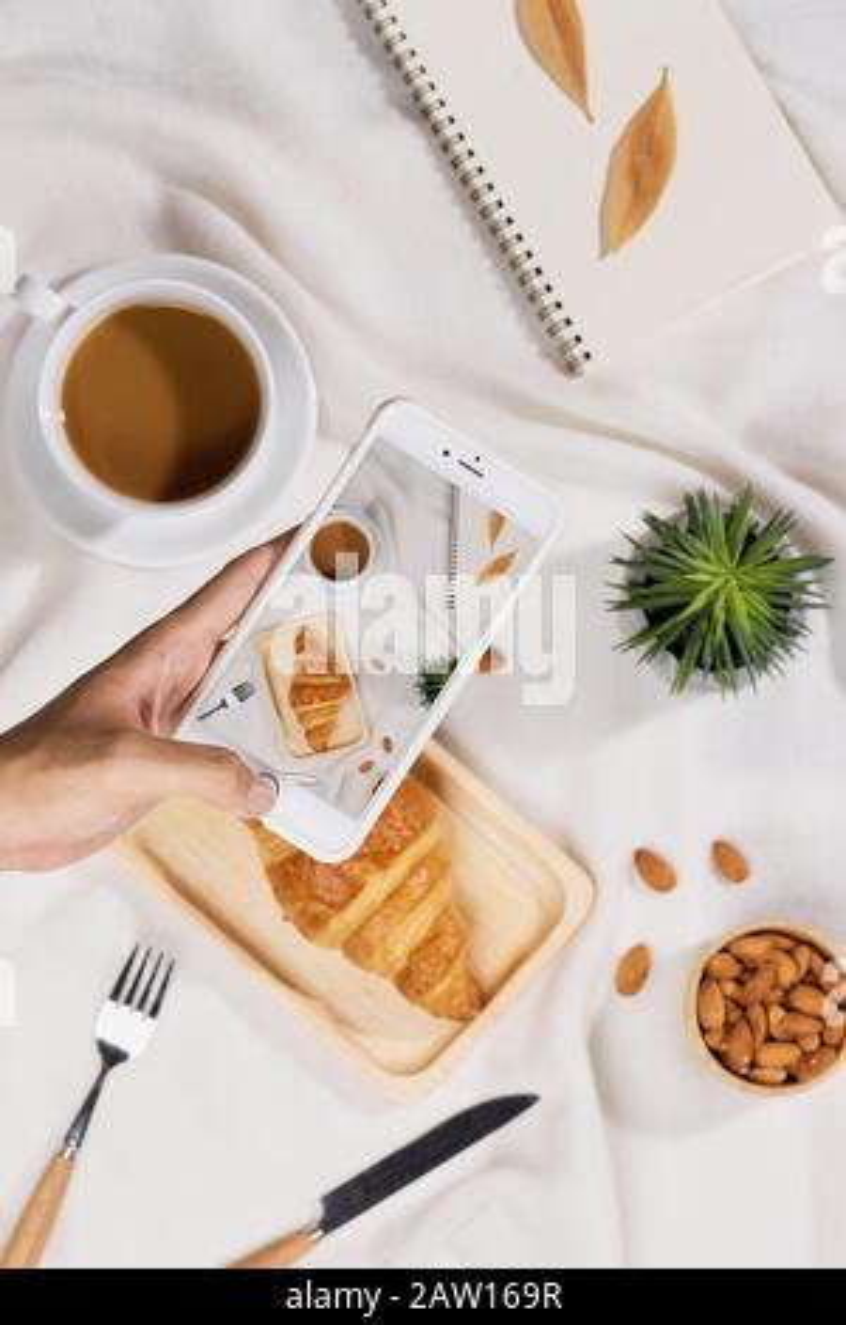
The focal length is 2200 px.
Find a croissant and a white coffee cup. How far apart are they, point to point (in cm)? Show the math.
Croissant: at (384, 906), depth ~ 100.4 cm
White coffee cup: at (83, 328), depth ~ 98.5 cm
Difference across the image ~ 29.4 cm
Depth difference = 100.4 - 98.5 = 1.9 cm
Distance = sqrt(difference across the image**2 + depth difference**2) = sqrt(29.4**2 + 1.9**2) = 29.5 cm
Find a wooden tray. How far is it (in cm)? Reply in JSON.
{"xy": [348, 996], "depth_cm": 103.7}
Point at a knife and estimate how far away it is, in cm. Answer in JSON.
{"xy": [393, 1176], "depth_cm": 103.8}
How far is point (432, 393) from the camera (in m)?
1.03
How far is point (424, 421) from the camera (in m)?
1.00
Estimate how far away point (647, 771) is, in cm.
103.8
